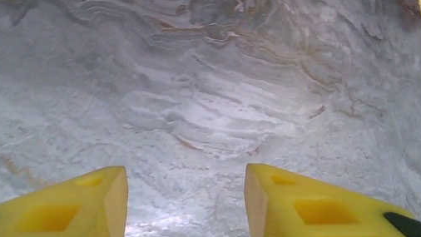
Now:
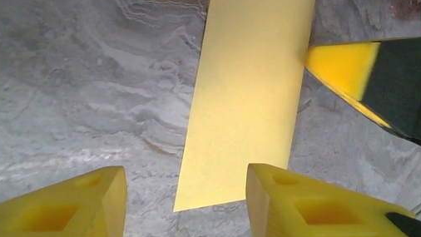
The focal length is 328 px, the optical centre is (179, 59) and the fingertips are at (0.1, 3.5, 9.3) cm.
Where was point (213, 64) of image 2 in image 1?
[223, 76]
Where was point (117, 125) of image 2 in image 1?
[152, 124]
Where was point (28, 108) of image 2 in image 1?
[90, 110]
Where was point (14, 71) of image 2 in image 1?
[79, 84]
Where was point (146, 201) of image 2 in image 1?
[184, 189]
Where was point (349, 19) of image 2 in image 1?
[346, 33]
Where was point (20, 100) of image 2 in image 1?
[84, 104]
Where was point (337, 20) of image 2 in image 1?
[333, 34]
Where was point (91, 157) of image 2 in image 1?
[135, 148]
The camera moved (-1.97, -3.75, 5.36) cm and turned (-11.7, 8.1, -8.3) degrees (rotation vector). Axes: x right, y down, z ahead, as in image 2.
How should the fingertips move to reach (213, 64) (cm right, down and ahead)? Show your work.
Same point in image 1: (223, 76)
Lens distortion: small
Corrected for the turn = (223, 76) rotated by (11.7, -8.1, 8.3) degrees = (179, 12)
Disparity in y = 12 - 64 = -52 px
Pixels from centre = 12 - 59 = -47 px
Depth = (focal length × move down - pixels from centre × move ahead) / disparity = (328 × (-3.75) - (-47) × 5.36) / (-52) = (-1230 - (-251.92)) / (-52) = -978.08 / (-52) = 18.8 cm
Right of the camera = (x - centre x) × depth / focal length = (213 - 179) × 18.8 / 328 = 1.9 cm
Down from the camera = (y - centre y) × depth / focal length = (64 - 59) × 18.8 / 328 = 0.3 cm
Offset = (right, down, depth) - fingertips = (1.9, 0.3, 18.8) - (0.1, 3.5, 9.3) = (1.8, -3.2, 9.5) cm
Would closing now pinch that exact spot? no
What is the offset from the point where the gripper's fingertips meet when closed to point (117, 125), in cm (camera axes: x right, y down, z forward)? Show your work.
Same point in image 1: (152, 124)
Lens distortion: small
Corrected for the turn = (152, 124) rotated by (11.7, -8.1, 8.3) degrees = (101, 49)
Disparity in y = 49 - 125 = -76 px
Pixels from centre = 49 - 59 = -10 px
Depth = (focal length × move down - pixels from centre × move ahead) / disparity = (328 × (-3.75) - (-10) × 5.36) / (-76) = (-1230 - (-53.6)) / (-76) = -1176.4 / (-76) = 15.5 cm
Right of the camera = (x - centre x) × depth / focal length = (117 - 179) × 15.5 / 328 = -2.9 cm
Down from the camera = (y - centre y) × depth / focal length = (125 - 59) × 15.5 / 328 = 3.1 cm
Offset = (right, down, depth) - fingertips = (-2.9, 3.1, 15.5) - (0.1, 3.5, 9.3) = (-3.0, -0.4, 6.2) cm
Would closing now pinch that exact spot? no
